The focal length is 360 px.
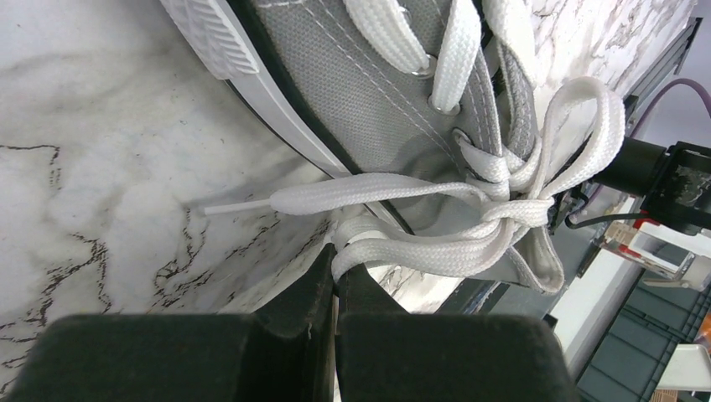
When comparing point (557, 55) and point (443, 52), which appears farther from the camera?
point (557, 55)

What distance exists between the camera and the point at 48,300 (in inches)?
3.61

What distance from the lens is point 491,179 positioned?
0.107 m

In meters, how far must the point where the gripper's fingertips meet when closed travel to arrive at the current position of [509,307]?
0.421

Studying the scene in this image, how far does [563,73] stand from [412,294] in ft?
0.663

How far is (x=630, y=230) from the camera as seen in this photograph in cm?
78.2

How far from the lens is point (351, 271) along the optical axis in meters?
0.108

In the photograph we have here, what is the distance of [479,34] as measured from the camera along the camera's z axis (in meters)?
0.082

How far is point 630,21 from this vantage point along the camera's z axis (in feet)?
1.087

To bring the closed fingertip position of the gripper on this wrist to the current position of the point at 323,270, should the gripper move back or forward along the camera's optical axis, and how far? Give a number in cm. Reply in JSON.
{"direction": "back", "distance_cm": 3.8}

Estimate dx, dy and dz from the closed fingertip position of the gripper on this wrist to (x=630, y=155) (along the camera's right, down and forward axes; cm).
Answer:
(31.5, -7.6, 26.0)

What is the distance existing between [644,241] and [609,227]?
0.067 meters

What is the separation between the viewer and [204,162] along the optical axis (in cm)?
10.5

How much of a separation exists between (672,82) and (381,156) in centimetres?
74.0

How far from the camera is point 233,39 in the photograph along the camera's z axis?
0.072 meters

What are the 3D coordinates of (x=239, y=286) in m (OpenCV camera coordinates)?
(-0.045, 0.031, 0.136)

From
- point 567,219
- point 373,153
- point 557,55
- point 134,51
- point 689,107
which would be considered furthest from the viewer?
point 689,107

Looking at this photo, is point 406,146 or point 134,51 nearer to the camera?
point 134,51

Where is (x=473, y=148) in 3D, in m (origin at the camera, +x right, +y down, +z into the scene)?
(0.033, -0.017, 0.106)

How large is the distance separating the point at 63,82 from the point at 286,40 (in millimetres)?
48

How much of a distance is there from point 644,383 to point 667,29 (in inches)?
85.86

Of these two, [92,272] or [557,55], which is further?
[557,55]

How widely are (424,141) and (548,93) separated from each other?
20.9 centimetres

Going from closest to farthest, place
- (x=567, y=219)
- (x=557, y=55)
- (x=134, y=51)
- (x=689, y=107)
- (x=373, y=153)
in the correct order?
(x=134, y=51) → (x=373, y=153) → (x=557, y=55) → (x=567, y=219) → (x=689, y=107)

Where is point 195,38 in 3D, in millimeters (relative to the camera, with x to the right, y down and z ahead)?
(-34, -35, 75)

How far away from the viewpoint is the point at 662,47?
478 mm

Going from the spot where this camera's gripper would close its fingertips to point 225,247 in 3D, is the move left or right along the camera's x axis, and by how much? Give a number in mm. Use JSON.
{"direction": "left", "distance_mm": 38}
